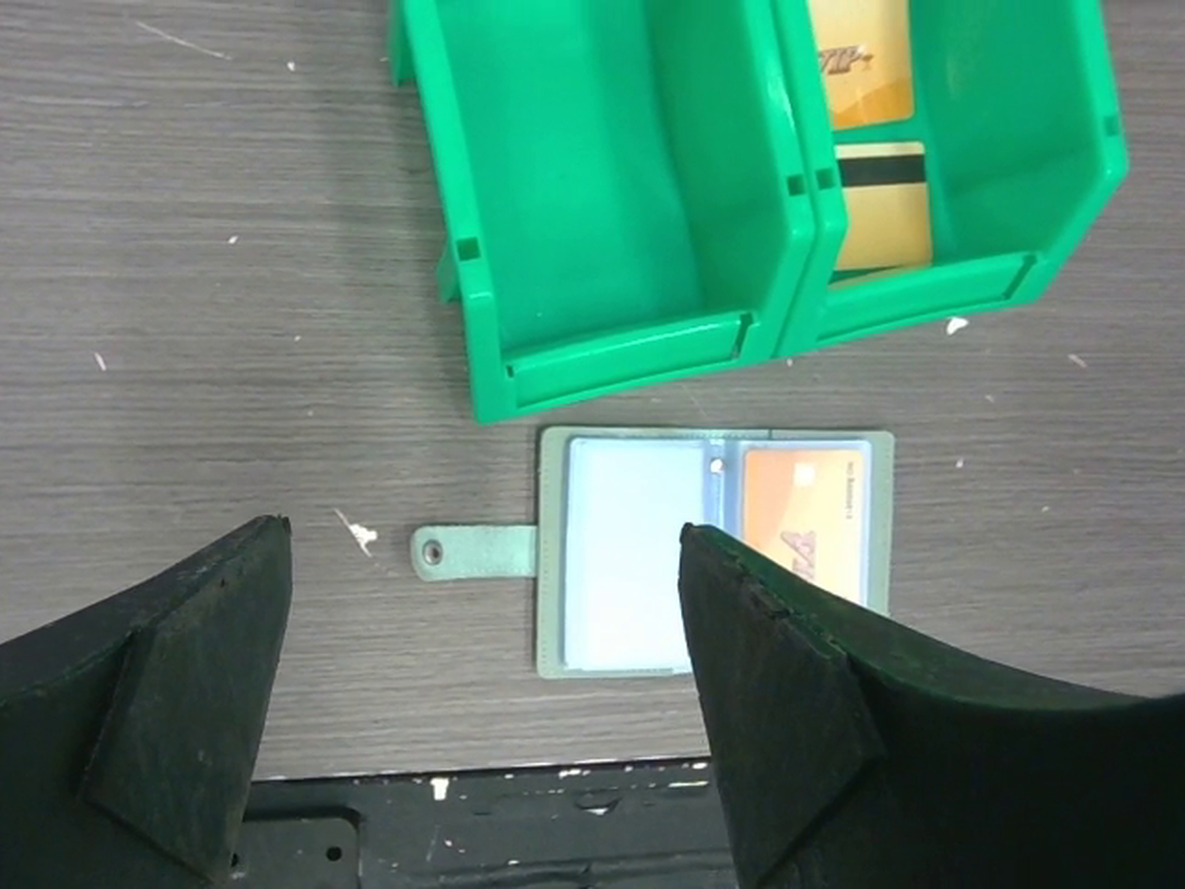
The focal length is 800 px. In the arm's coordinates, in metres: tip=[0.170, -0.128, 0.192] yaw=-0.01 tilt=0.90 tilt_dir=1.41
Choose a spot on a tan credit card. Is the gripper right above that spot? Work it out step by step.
Tan credit card: pixel (804, 486)
Going straight down, the gripper lands at: (409, 500)
Gap right in the picture ≈ 0.169 m
Gap up in the picture ≈ 0.004 m
Picture right, in the arm's axes = (cos(yaw), sin(yaw)) = (cos(-0.01), sin(-0.01)) = (1.000, -0.010)
Picture up, in the arm's axes = (-sin(yaw), cos(yaw)) = (0.010, 1.000)
Move = gap right * picture right + gap up * picture up = 0.169 * (1.000, -0.010) + 0.004 * (0.010, 1.000) = (0.169, 0.002) m
New position = tip + move = (0.170, -0.128) + (0.169, 0.002) = (0.339, -0.126) m
Length of the move = sqrt(0.169^2 + 0.002^2) = 0.169 m
Lined up (within 0.02 m)? 0.169 >= 0.02, so no
